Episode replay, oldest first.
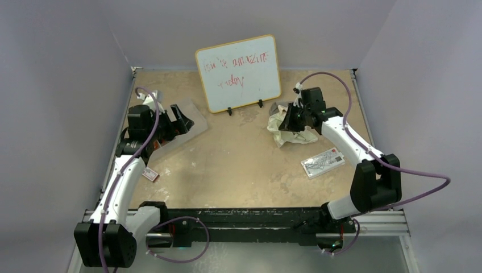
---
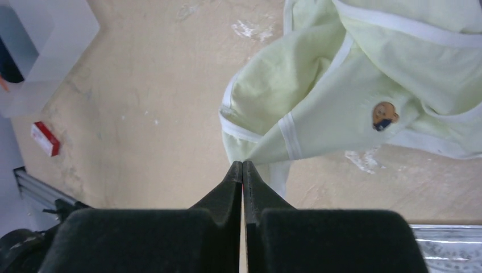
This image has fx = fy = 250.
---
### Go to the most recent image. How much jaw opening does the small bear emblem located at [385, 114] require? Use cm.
about 1.9 centimetres

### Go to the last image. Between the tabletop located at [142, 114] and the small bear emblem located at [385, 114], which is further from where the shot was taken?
the tabletop

